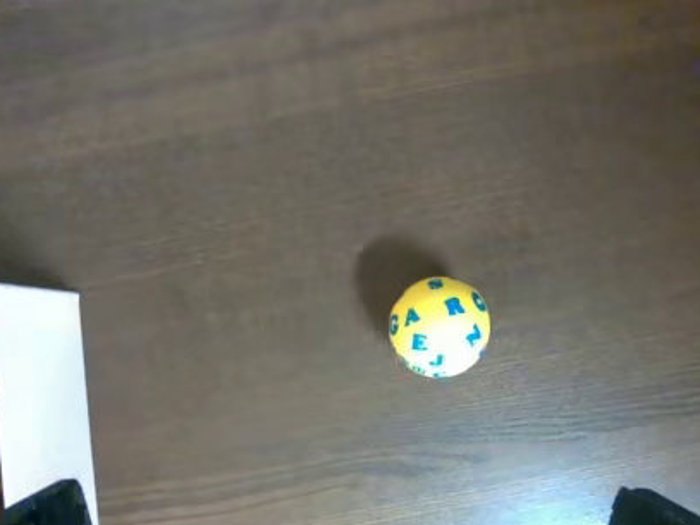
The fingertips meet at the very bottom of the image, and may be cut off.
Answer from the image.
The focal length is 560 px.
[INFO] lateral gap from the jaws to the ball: right 50 mm
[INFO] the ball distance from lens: 344 mm
